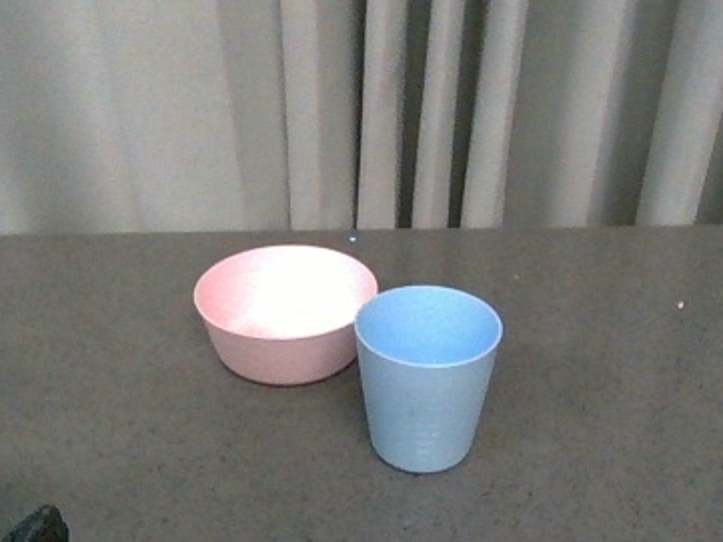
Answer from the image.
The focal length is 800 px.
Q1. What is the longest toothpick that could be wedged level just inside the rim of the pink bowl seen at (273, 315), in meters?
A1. about 0.113 metres

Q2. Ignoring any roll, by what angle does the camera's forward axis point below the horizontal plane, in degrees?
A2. about 28°

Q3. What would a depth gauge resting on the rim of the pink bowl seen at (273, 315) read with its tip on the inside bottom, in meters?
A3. about 0.041 metres

